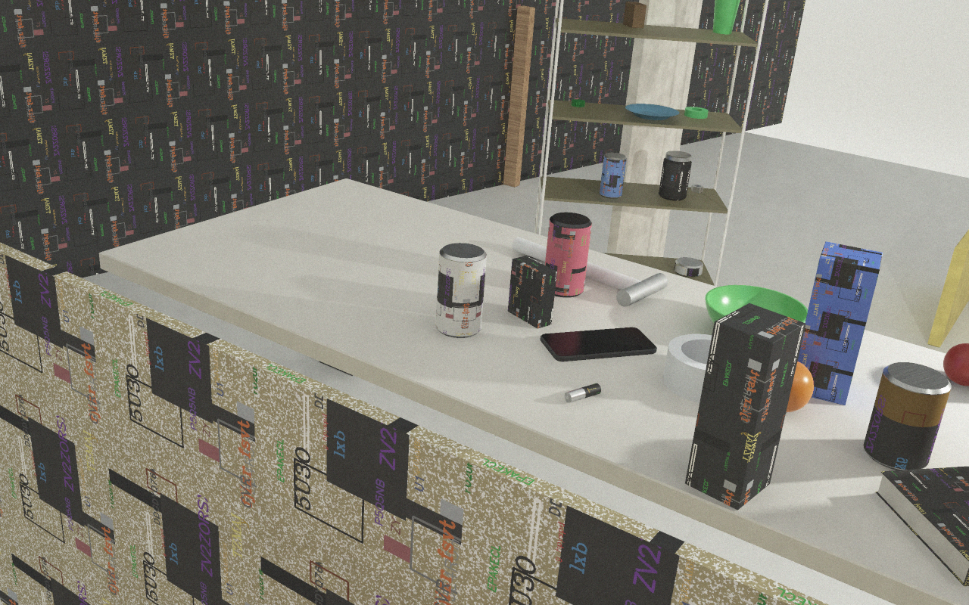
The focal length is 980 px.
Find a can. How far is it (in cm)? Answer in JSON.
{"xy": [568, 252], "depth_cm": 150.4}
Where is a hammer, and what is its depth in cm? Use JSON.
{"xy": [604, 275], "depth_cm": 158.6}
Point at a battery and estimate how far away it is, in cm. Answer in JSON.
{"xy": [582, 392], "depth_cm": 123.7}
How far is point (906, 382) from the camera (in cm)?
110.9
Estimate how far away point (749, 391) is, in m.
0.998
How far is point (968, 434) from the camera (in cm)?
123.2
